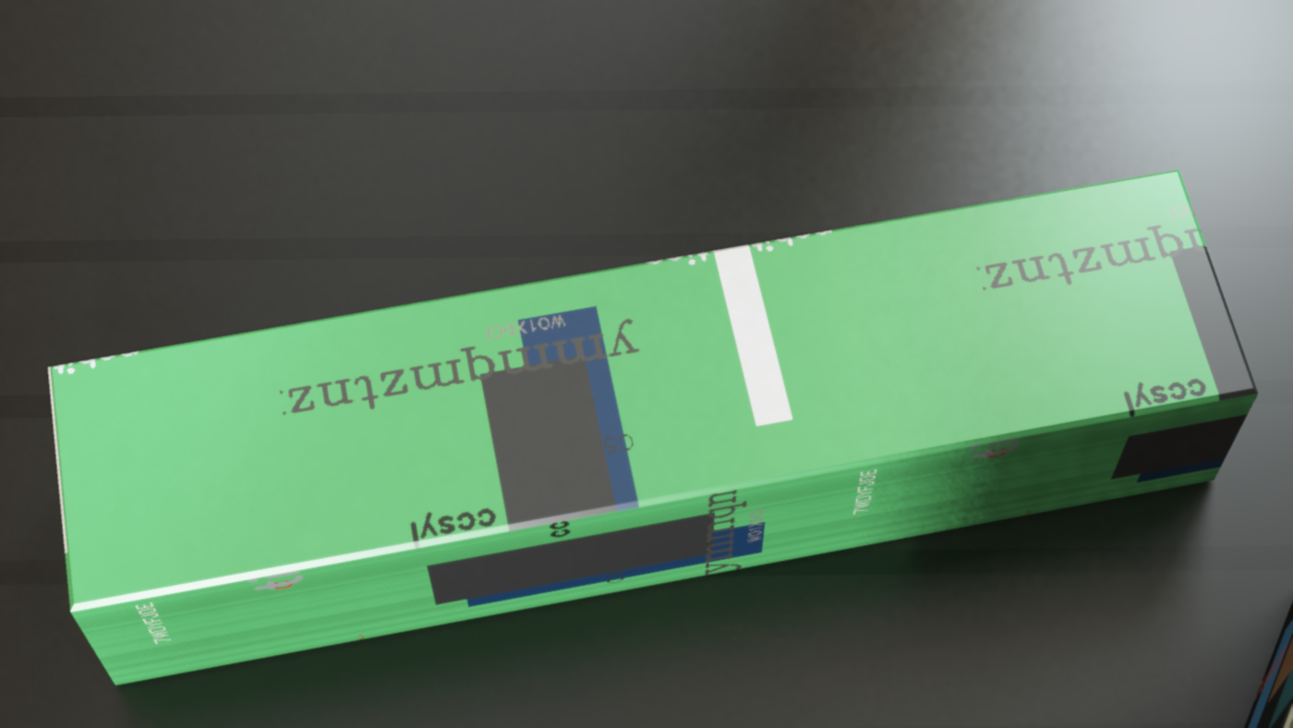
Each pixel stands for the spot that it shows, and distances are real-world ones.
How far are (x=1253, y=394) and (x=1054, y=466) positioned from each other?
35 millimetres

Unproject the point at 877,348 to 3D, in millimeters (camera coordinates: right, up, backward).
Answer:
(39, 3, -393)

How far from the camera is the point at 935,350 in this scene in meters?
0.39

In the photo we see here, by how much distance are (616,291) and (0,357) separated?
120 mm

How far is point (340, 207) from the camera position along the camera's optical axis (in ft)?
1.47

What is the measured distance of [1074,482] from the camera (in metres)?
0.41

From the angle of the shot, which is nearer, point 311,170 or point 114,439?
point 114,439

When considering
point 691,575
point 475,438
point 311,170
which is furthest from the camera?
point 311,170

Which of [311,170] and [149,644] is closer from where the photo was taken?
[149,644]

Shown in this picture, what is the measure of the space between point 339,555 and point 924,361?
0.333ft

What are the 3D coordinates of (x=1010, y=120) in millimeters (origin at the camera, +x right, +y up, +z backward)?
(71, 47, -456)

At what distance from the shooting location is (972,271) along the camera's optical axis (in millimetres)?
400

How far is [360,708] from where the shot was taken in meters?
0.40

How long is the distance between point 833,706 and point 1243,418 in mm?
85

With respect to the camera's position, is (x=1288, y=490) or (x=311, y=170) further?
(x=311, y=170)

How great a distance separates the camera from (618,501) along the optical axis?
1.248 ft

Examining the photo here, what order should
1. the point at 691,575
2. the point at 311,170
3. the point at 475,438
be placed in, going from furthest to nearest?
the point at 311,170, the point at 691,575, the point at 475,438

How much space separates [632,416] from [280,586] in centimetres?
6.3

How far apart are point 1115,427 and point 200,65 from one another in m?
0.19

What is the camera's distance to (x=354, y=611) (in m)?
0.40

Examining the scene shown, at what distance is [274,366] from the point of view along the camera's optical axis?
1.286 ft

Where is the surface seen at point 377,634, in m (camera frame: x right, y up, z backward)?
(-0.047, -0.047, -0.407)

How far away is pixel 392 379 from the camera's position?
391 mm
